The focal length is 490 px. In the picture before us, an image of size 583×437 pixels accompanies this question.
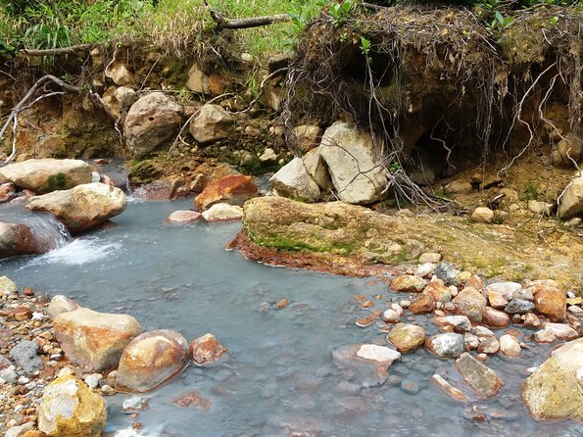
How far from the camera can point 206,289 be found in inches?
139

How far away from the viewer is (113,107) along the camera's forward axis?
749cm

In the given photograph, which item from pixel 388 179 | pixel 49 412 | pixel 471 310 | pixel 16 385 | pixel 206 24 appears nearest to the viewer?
pixel 49 412

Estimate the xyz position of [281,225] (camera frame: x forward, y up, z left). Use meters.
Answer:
(4.00, -0.06, 0.08)

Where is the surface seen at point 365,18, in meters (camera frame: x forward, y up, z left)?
(4.30, 1.76, -0.65)

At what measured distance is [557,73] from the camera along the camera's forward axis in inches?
159

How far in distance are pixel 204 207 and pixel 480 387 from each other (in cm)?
378

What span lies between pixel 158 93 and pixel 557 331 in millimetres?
5725

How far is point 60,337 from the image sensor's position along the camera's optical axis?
280 centimetres

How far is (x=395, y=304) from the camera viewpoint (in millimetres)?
3087

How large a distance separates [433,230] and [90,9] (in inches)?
273

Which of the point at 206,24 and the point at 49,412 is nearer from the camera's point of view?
the point at 49,412

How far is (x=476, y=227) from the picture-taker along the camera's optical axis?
4.05m

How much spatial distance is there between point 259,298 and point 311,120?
2.94 m

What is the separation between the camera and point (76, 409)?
2.06 meters

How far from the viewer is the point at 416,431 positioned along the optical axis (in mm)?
2101

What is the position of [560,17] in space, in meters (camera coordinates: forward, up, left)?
(3.96, 1.63, -2.18)

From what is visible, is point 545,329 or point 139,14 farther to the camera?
point 139,14

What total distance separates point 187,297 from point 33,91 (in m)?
5.80

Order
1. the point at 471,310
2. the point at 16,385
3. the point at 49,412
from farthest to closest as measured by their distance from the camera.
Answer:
the point at 471,310, the point at 16,385, the point at 49,412

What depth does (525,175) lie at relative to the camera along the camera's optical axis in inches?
170

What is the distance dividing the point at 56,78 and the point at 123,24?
134cm

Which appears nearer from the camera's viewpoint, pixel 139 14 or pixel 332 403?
pixel 332 403
